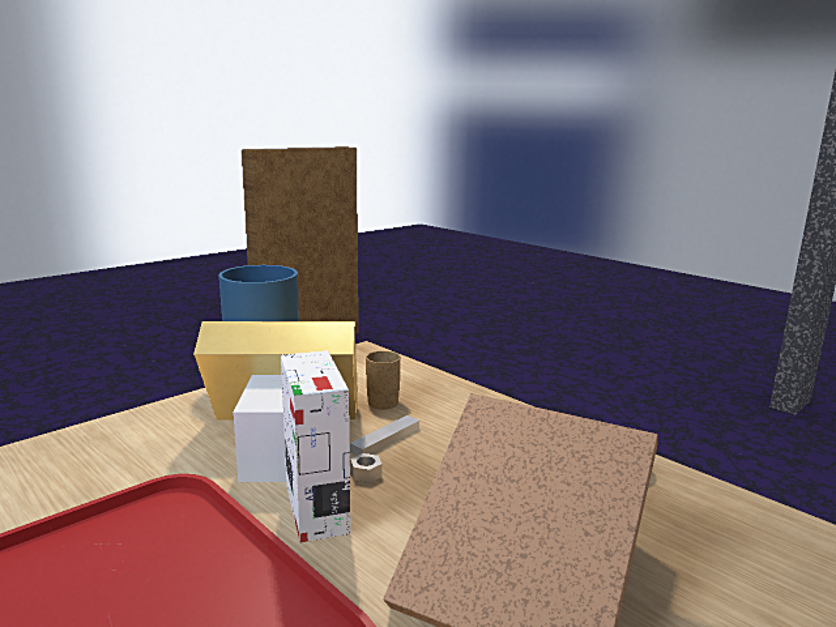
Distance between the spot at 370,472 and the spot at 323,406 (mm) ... 131
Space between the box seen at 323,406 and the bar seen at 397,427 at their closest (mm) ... 46
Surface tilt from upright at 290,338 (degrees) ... 59
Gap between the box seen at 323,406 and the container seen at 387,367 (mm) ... 147
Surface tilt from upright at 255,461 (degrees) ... 0
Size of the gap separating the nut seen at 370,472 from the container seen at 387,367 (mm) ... 120
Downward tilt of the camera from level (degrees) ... 17
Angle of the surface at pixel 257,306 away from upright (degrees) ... 0
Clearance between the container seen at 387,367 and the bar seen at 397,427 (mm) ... 39
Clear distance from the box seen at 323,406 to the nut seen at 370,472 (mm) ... 19
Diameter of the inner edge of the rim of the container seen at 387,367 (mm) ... 36
